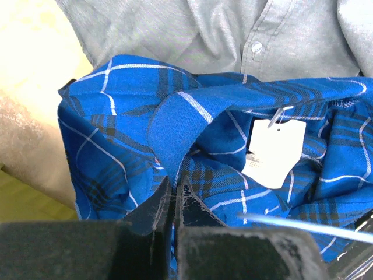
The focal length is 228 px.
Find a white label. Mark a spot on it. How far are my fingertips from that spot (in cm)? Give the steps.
Where the fingertips would meet: at (176, 180), depth ≈ 14.8 cm
White label: at (274, 151), depth ≈ 22.2 cm
Ahead = object depth − fingertip depth = 22.2 − 14.8 = 7.4 cm
Right of the fingertips ≈ 9.1 cm
Down from the fingertips ≈ -1.5 cm
Total distance = √(ahead² + right² + down²) = √(7.4² + 9.1² + (-1.5)²) = 11.8 cm
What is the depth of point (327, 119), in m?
0.24
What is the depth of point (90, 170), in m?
0.30
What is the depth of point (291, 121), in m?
0.21
